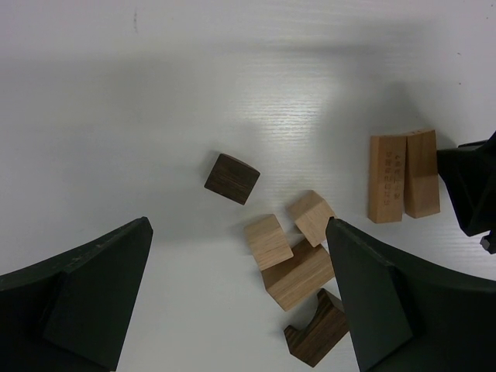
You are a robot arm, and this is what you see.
Q: Would a small leftward shift of the gripper, as seen by the wrist camera, take it away from or toward the light tan wooden cube at (311, 212)?
A: away from
Q: Scanning the picture left to right like English text, which would you reach first, the dark brown cube at (233, 178) or the light tan wooden cube at (311, 212)?
A: the dark brown cube
